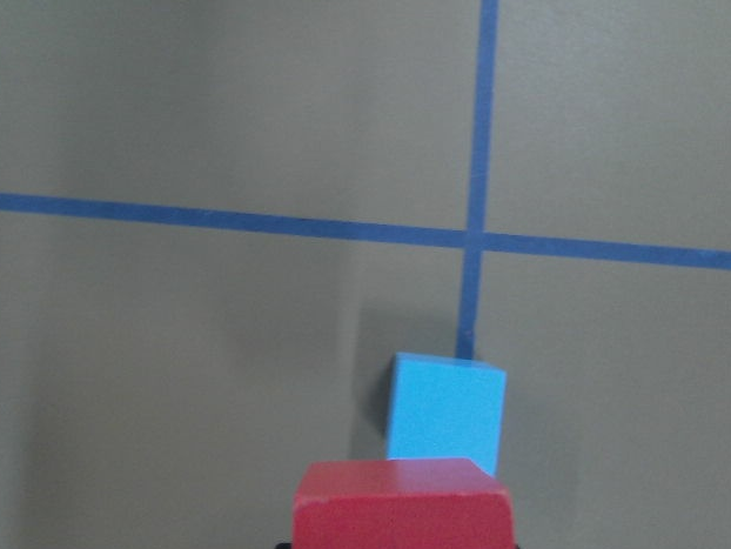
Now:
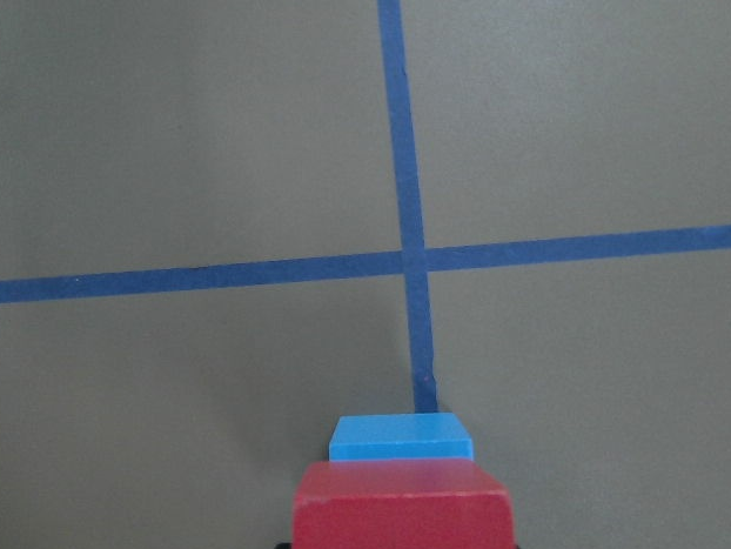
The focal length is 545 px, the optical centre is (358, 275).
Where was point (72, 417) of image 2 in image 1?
[92, 367]
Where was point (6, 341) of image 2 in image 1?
[39, 289]
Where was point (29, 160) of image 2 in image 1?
[80, 124]
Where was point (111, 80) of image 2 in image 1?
[164, 59]
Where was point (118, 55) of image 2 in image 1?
[173, 37]
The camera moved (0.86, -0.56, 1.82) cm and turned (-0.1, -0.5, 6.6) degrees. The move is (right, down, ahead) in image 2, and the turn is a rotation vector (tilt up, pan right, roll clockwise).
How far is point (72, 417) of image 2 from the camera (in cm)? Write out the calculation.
In image 1: (92, 367)
Lens distortion: small
With the camera's turn undone = (92, 367) rotated by (0.1, 0.5, -6.6) degrees = (110, 395)
Disparity in x = 110 - 72 = 38 px
Pixels from centre = 110 - 358 = -248 px
Depth = (focal length * move right - pixels from centre * move ahead) / disparity = (545 * 0.86 - (-248) * 1.82) / 38 = (468.7 - (-451.36)) / 38 = 920.06 / 38 = 24.2 cm
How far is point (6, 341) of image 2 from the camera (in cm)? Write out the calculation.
In image 1: (39, 289)
Lens distortion: small
With the camera's turn undone = (39, 289) rotated by (0.1, 0.5, -6.6) degrees = (49, 324)
Disparity in x = 49 - 6 = 43 px
Pixels from centre = 49 - 358 = -309 px
Depth = (focal length * move right - pixels from centre * move ahead) / disparity = (545 * 0.86 - (-309) * 1.82) / 43 = (468.7 - (-562.38)) / 43 = 1031.08 / 43 = 24.0 cm
